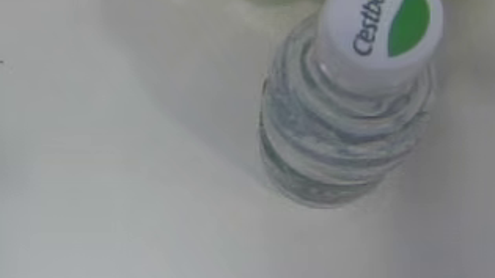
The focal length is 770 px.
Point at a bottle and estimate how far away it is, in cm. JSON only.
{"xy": [349, 88], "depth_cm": 22.1}
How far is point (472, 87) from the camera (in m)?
0.374
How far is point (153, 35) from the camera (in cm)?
40.2
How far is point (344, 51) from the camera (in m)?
0.208
